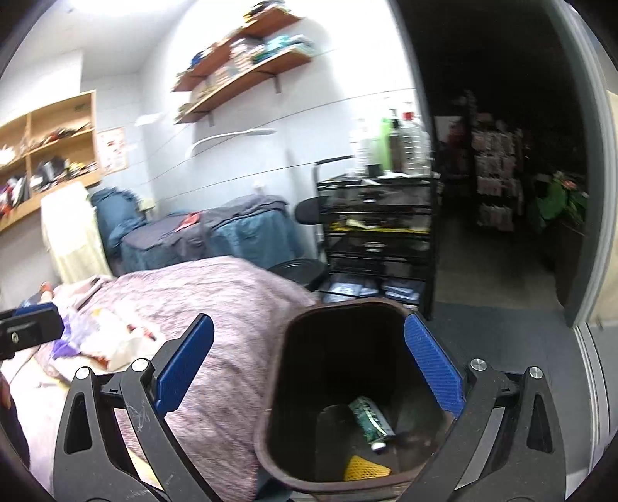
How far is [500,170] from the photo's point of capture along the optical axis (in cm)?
183.2

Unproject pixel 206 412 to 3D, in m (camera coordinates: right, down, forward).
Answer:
(-0.103, 0.161, 0.179)

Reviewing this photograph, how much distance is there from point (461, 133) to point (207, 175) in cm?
264.6

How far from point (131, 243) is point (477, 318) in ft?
7.98

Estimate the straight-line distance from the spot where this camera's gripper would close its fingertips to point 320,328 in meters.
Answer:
0.29

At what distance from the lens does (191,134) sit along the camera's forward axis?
5.642ft

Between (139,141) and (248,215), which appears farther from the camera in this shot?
(139,141)

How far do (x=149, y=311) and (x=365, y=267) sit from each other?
2.035ft

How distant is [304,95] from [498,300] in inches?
67.30

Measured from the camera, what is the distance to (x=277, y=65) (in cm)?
96.9

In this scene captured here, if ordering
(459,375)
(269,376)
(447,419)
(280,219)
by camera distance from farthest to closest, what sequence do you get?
(280,219)
(269,376)
(447,419)
(459,375)

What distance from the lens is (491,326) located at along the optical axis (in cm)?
99.2

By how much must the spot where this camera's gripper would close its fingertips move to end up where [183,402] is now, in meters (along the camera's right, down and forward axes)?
(-0.128, 0.115, 0.047)

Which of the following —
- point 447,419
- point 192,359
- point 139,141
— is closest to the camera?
point 192,359

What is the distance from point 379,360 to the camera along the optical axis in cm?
41.7

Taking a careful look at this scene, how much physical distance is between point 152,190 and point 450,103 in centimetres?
379.6

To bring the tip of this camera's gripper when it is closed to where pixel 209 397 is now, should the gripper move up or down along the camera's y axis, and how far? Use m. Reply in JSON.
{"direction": "down", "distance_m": 0.116}

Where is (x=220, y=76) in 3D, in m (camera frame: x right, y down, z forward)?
(-0.555, -1.074, 1.105)

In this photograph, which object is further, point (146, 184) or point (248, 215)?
point (146, 184)

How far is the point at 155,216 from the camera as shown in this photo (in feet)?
8.56

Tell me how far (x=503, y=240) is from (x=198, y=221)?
106.46 inches

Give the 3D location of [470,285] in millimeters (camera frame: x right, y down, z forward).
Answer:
(1142, 252, 1407)

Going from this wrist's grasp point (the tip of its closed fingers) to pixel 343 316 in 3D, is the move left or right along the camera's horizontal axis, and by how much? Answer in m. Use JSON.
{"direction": "right", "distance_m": 0.056}

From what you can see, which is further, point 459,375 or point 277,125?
point 277,125

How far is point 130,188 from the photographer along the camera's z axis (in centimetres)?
229.8

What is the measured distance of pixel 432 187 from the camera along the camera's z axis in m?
0.54

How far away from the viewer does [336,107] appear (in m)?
1.03
